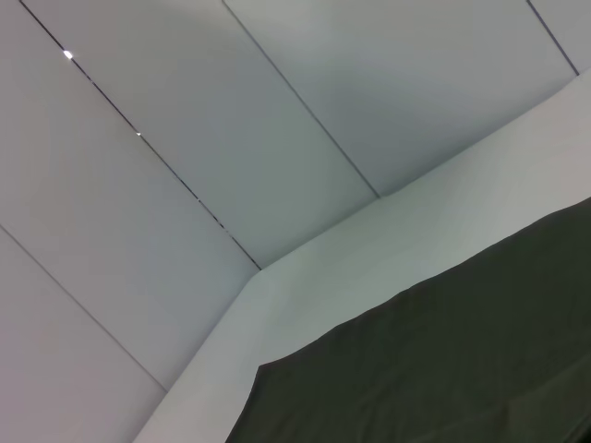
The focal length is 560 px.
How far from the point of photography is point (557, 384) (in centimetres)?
38.1

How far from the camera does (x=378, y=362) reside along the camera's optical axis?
57.8cm

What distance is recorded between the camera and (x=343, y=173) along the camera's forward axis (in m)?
1.10

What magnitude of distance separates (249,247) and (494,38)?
71.2cm

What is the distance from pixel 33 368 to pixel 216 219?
0.53m

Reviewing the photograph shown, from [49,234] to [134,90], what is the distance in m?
0.37

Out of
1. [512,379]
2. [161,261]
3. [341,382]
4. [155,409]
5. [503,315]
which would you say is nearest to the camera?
[512,379]

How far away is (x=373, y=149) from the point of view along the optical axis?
1046 mm

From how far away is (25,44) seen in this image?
115.3 centimetres

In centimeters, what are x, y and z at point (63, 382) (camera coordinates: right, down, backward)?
(-39.9, 26.7, -94.9)

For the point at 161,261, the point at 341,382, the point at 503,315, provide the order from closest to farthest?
the point at 503,315 → the point at 341,382 → the point at 161,261

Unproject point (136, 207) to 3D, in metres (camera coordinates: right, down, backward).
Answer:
(-0.349, -0.036, -1.193)

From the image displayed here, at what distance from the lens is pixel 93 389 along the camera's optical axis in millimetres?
982

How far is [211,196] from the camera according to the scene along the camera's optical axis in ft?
4.22

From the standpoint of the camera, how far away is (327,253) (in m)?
1.05

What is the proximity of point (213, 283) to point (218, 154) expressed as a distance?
0.29 m

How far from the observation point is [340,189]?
1.13 metres

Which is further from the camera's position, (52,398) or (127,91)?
(127,91)

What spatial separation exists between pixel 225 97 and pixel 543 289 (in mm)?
798

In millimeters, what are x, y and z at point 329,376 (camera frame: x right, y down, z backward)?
(32, 171, -631)

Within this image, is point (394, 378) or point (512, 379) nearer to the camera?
point (512, 379)

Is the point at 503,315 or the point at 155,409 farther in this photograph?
the point at 155,409

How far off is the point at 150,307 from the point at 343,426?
2.269ft
